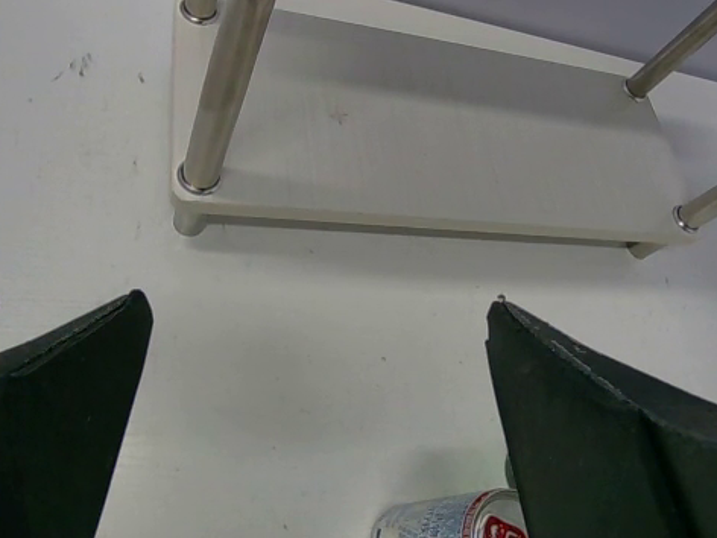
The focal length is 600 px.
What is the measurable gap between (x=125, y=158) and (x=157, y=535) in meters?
0.27

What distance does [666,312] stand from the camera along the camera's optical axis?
2.003 feet

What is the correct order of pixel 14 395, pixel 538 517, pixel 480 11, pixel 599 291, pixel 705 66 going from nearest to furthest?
pixel 14 395 < pixel 538 517 < pixel 599 291 < pixel 480 11 < pixel 705 66

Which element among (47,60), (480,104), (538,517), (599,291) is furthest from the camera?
(599,291)

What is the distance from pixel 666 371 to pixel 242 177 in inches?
17.49

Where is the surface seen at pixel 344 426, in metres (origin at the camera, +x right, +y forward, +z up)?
(-0.011, 0.439, -0.114)

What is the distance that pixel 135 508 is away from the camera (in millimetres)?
368

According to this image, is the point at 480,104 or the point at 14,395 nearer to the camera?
the point at 14,395

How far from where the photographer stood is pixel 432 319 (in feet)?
1.65

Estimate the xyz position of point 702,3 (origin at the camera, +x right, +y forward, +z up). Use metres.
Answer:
(0.419, 0.716, 0.323)

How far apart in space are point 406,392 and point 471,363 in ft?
0.22

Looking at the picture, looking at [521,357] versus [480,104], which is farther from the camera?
[480,104]

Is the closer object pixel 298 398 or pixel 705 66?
pixel 298 398

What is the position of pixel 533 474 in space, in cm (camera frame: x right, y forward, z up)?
(3.4, 11.7, -3.9)

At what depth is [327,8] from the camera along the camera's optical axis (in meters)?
0.61

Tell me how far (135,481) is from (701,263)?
1.999 feet

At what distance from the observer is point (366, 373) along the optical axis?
46.3cm

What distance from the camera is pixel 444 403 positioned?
0.48m

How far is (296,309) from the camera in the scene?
1.517ft

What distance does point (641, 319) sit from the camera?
0.59 m

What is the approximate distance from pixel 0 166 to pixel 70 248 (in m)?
0.08

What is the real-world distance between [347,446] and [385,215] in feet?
0.56

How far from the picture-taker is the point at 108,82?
48.2cm
